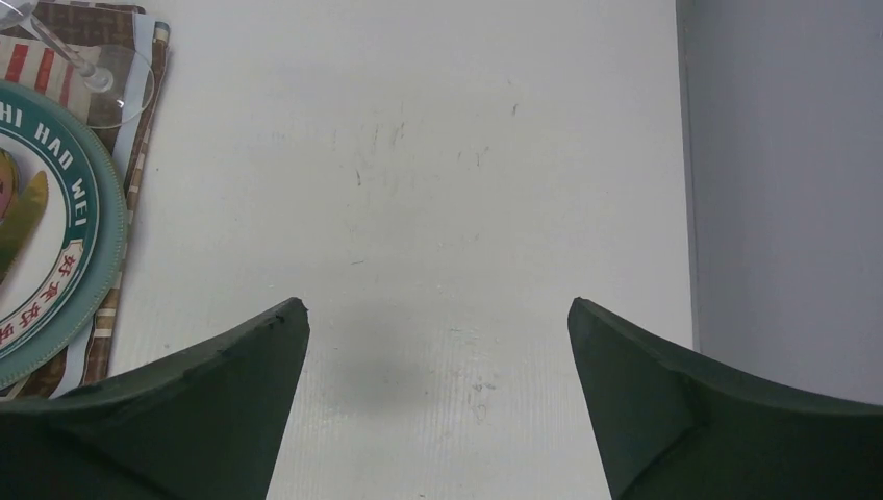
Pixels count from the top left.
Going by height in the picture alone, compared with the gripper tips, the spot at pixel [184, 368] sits lower.
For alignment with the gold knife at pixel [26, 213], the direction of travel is left.
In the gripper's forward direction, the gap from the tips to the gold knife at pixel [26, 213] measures 12.5 cm.
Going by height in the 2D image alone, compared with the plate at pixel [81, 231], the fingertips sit lower.
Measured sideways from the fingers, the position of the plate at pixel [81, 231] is 23.4 cm to the left.
